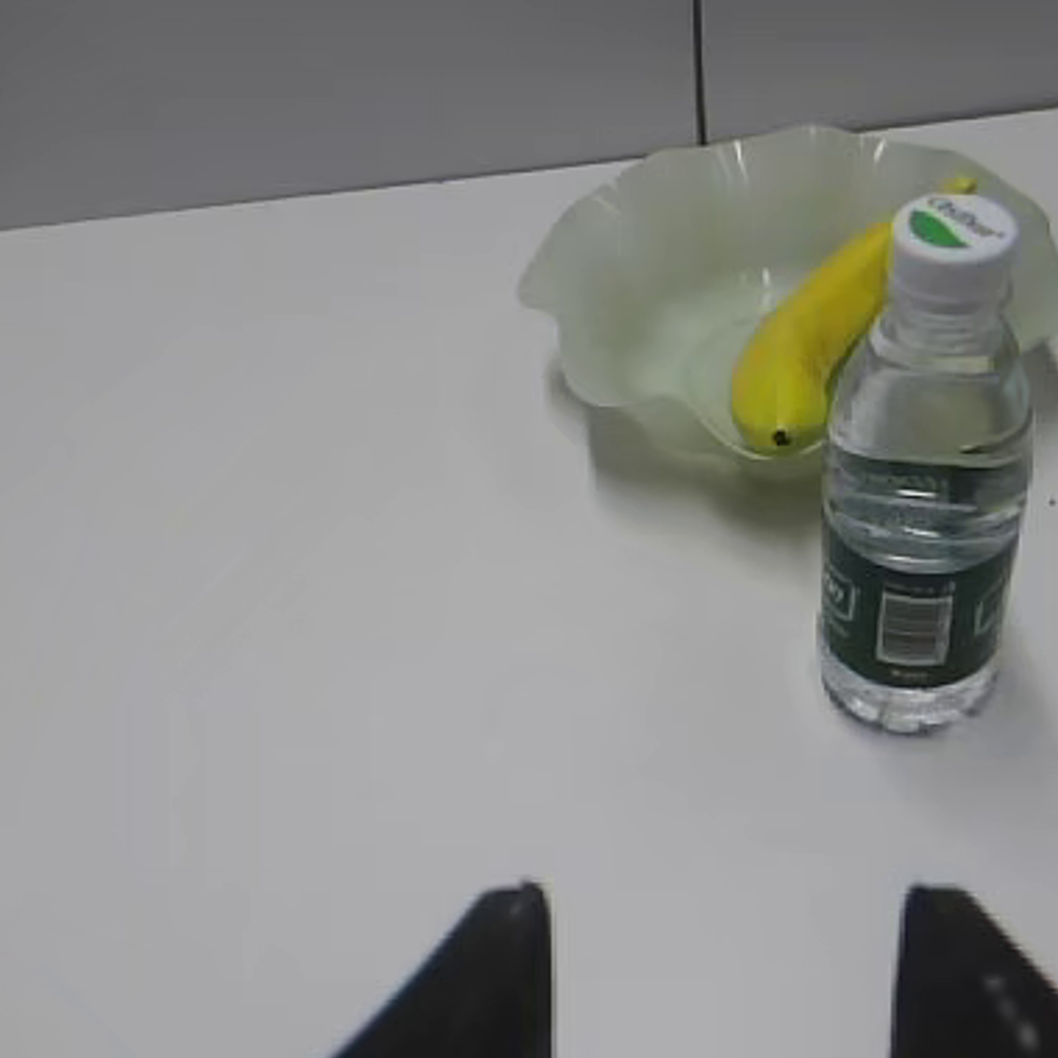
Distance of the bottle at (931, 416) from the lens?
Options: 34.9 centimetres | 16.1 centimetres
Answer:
34.9 centimetres
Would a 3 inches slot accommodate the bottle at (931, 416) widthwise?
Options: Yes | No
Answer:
Yes
